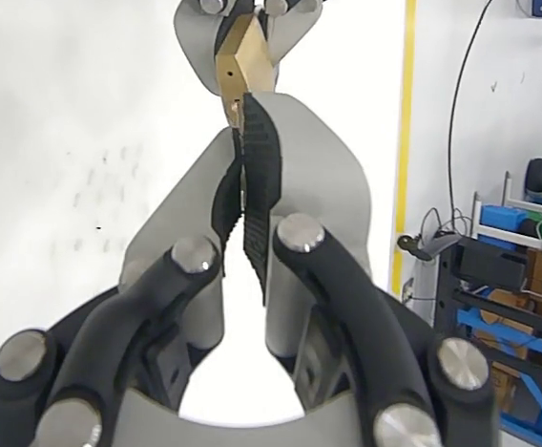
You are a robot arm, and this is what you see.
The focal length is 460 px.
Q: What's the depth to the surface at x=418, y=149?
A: It's roughly 2.245 m from the lens.
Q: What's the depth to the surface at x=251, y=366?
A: It's roughly 0.393 m from the lens.
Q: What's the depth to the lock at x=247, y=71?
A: It's roughly 0.157 m from the lens.
